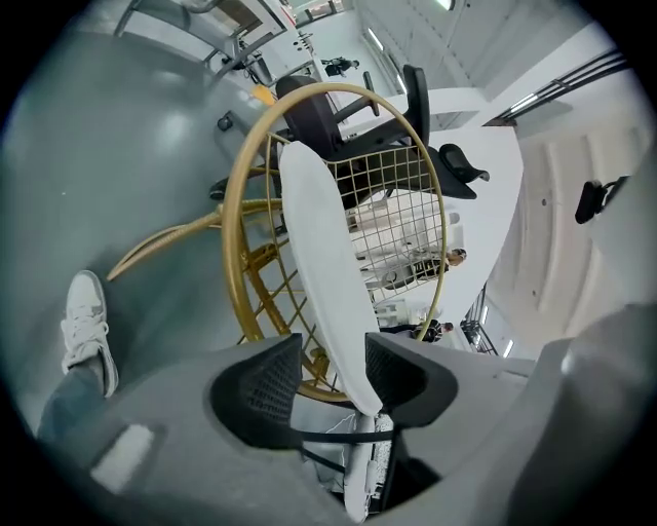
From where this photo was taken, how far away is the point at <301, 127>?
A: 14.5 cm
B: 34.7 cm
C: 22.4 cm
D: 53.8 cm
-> B
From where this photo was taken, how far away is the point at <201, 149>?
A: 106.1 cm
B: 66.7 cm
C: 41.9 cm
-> C
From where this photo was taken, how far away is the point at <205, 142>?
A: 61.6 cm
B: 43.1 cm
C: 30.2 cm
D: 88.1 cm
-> B
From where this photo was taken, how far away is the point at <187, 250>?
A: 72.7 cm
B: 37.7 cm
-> B
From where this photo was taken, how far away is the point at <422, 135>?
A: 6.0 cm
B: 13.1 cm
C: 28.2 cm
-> C
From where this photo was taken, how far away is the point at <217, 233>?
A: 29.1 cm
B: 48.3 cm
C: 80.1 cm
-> B
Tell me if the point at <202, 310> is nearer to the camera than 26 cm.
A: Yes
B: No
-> B
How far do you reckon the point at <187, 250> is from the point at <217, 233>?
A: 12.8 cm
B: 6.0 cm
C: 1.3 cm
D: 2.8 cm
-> A
